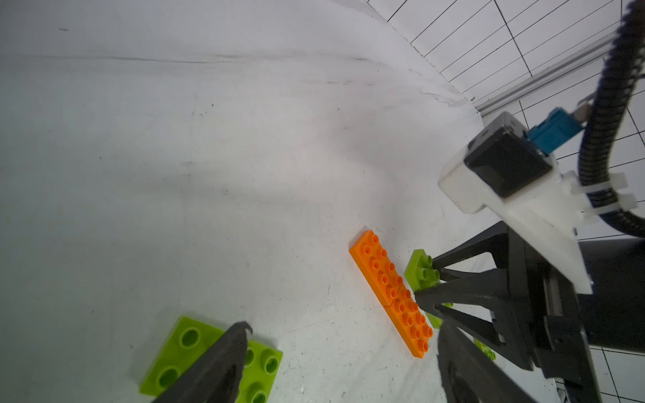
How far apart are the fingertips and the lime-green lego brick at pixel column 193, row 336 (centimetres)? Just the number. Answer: 7.4
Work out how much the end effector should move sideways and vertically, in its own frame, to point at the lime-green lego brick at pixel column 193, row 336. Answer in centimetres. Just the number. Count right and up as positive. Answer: (-7.0, -2.2)
